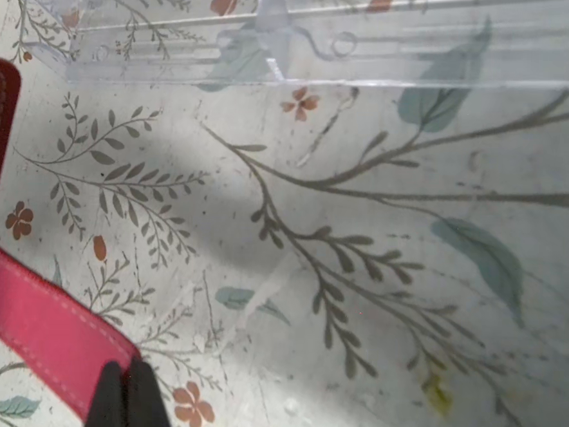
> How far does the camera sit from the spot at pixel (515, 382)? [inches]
The camera is 5.4 inches from the spot at pixel (515, 382).
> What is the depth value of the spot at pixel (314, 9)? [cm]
I'd say 15.1 centimetres.
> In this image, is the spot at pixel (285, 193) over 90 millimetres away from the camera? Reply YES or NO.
YES
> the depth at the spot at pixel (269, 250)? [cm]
Depth: 15.2 centimetres.
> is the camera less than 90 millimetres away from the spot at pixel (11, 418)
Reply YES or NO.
NO
